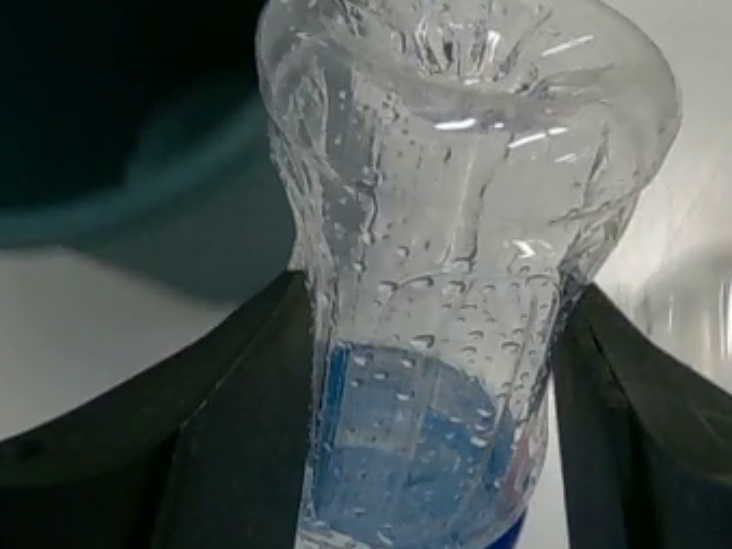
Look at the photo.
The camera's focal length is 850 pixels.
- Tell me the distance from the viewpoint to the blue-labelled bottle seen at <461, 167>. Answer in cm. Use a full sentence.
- From the viewpoint of this photo, the blue-labelled bottle seen at <461, 167> is 11.5 cm away.
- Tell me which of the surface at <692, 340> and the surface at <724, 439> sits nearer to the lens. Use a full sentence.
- Comparing the surface at <692, 340> with the surface at <724, 439>, the nearer to the camera is the surface at <724, 439>.
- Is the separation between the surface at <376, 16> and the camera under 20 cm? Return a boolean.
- True
